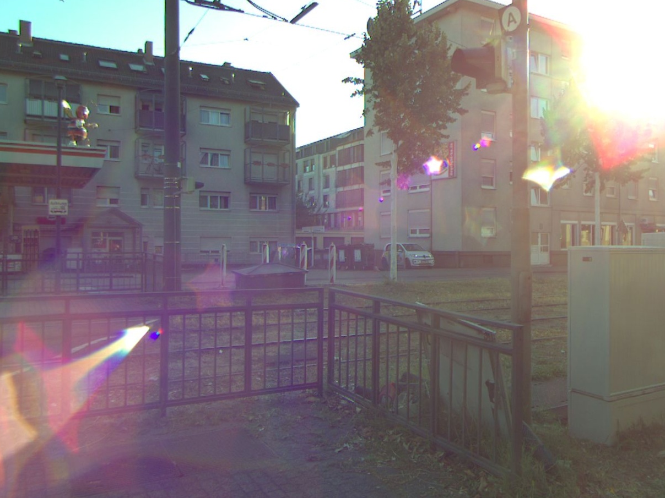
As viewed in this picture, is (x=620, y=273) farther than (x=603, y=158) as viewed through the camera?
No

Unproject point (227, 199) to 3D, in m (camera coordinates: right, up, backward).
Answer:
(-7.67, 3.47, -39.28)

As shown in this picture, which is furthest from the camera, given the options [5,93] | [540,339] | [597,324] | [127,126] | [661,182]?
[661,182]

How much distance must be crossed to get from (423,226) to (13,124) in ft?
85.0

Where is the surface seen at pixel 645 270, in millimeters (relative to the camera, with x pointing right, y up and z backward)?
(2284, -149, -4058)

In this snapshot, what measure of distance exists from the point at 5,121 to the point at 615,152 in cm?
3291

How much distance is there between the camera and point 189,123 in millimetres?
37649

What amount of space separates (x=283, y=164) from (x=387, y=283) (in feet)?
89.8

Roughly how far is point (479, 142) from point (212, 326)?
26.1 m

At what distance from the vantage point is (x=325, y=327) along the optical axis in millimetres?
8836

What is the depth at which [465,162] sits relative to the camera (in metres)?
31.0

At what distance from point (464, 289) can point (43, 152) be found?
17096mm

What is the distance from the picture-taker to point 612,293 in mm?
3826

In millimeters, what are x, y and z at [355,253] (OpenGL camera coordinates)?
(1153, -201, -28370)

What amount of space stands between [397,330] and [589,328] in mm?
4826

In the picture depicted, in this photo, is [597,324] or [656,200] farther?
[656,200]

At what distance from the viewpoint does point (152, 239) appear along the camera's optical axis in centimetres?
3664

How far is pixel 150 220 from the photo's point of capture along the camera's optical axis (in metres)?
36.5

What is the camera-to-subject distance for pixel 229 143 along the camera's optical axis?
128 feet

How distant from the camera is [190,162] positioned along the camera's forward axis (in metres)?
37.8

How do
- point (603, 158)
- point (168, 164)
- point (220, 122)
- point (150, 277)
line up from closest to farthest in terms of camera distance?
point (150, 277) → point (168, 164) → point (603, 158) → point (220, 122)

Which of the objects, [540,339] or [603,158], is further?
[603,158]

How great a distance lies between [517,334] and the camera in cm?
845
